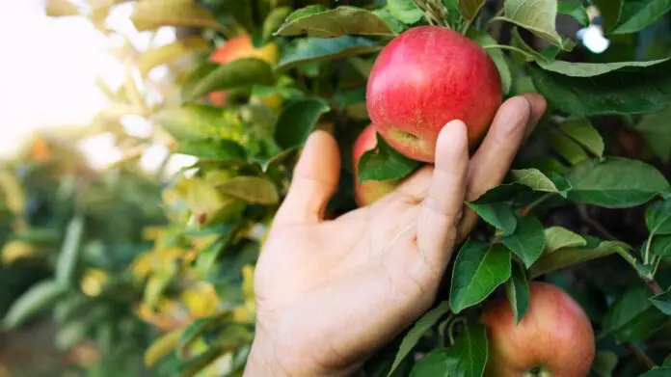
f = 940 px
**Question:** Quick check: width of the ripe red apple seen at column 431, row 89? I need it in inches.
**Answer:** 2.9 in

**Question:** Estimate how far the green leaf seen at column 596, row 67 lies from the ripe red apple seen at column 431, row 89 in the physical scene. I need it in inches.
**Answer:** 3.5 in

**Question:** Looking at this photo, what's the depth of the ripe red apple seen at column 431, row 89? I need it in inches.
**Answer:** 20.1 in

